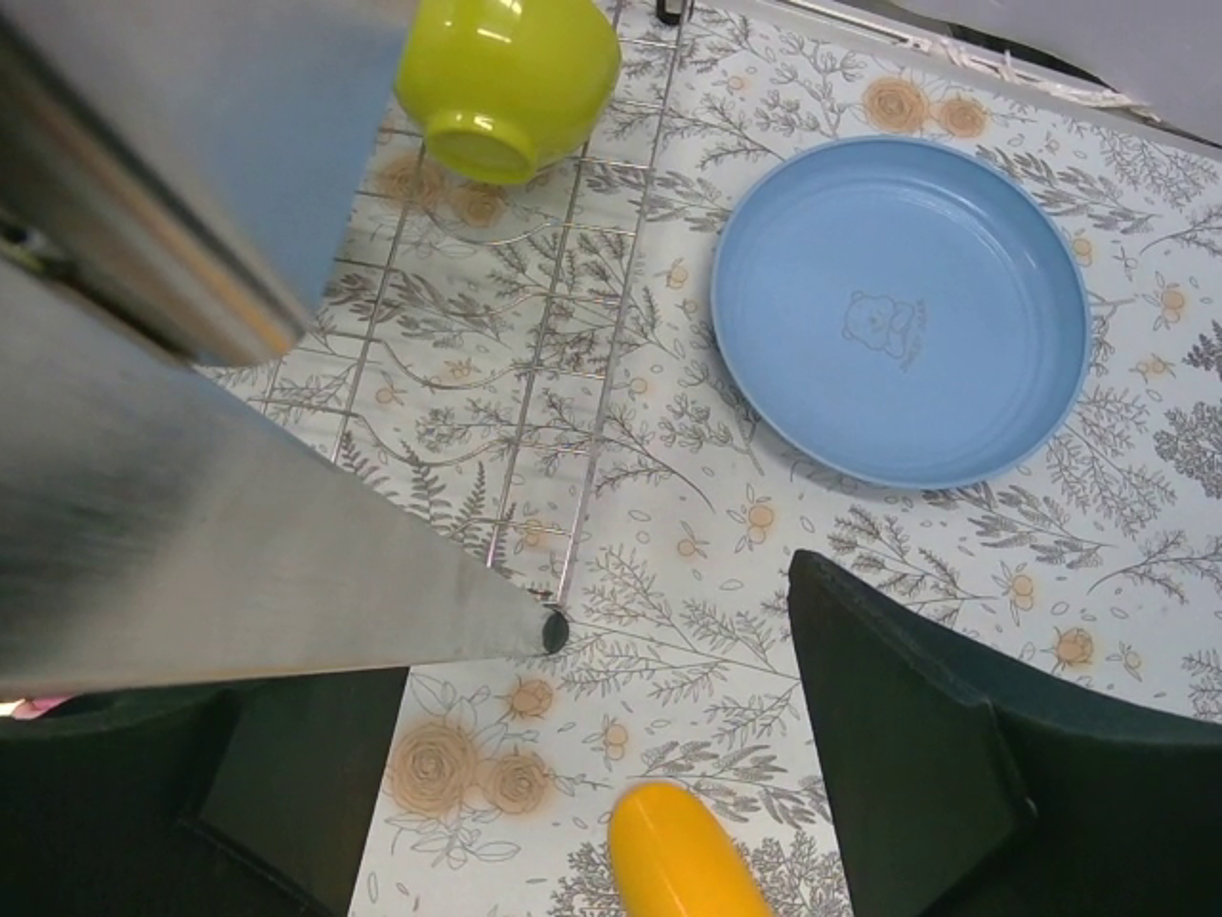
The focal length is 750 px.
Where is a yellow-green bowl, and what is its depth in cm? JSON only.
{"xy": [506, 81], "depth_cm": 31.6}
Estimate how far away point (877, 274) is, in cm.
41.4
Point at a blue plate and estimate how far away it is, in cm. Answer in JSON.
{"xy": [902, 316], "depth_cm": 40.9}
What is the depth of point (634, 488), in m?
0.389
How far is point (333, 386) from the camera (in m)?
0.397
